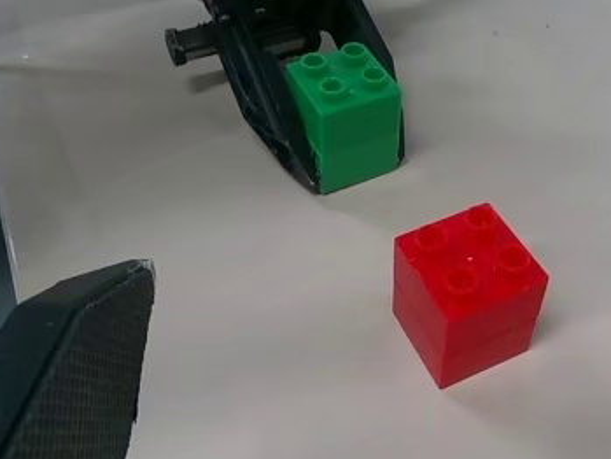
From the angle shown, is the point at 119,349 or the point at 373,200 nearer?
the point at 119,349

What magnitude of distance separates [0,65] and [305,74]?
16.3cm

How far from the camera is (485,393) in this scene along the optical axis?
0.19m

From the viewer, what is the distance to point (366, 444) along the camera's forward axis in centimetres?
18.5

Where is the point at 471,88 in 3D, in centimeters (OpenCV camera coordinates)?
(6.8, -5.8, 27.8)

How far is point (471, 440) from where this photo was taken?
18.2 centimetres

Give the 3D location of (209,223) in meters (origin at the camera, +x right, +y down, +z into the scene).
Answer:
(-0.033, -0.002, 0.241)

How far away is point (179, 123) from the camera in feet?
0.92

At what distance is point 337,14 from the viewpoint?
27.3cm

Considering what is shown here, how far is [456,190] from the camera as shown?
0.791ft

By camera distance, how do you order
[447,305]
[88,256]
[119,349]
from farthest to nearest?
[88,256], [447,305], [119,349]

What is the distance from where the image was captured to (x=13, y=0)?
355mm

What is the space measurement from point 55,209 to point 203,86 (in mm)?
82

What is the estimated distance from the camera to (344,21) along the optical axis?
0.889 feet

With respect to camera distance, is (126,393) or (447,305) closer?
(126,393)

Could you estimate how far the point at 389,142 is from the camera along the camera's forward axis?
0.24 meters

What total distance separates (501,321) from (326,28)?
0.15 m

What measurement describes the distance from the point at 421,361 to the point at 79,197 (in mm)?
139

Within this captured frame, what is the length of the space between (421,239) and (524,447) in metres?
0.06

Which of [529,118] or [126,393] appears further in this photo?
[529,118]

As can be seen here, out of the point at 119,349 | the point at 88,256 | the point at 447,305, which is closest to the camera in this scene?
the point at 119,349

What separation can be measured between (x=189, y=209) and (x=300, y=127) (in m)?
0.05

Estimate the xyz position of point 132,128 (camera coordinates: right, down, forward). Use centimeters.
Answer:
(-6.9, -4.1, 28.0)
